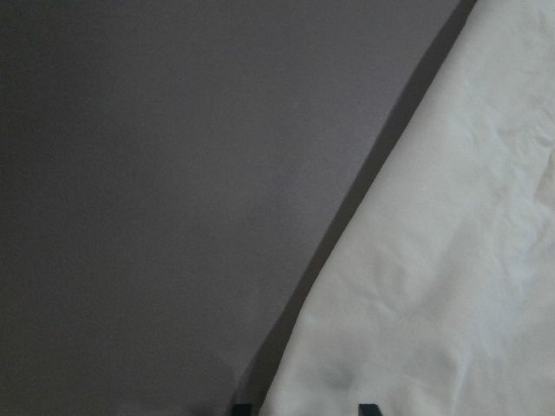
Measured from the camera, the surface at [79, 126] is 0.149 m away.
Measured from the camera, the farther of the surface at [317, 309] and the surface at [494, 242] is the surface at [494, 242].
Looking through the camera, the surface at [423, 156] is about 0.199 m away.
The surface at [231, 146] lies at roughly 0.169 m from the camera.
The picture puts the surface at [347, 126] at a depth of 0.191 m.
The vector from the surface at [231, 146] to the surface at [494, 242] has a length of 0.143 m.
